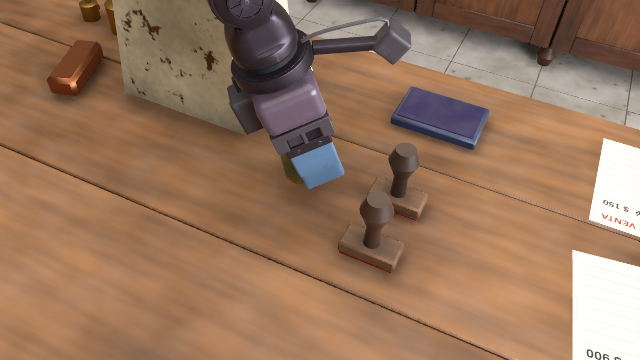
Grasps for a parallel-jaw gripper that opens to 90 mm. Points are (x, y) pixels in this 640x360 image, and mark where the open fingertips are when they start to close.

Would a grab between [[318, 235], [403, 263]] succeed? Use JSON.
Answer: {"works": false, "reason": "misses"}

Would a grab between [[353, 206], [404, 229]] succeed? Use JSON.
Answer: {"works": true}

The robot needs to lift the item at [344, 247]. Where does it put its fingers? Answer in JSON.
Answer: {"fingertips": [[347, 214], [403, 231]]}

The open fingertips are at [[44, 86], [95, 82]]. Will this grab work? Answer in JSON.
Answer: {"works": true}

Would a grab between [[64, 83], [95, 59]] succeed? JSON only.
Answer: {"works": false, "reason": "too_narrow"}

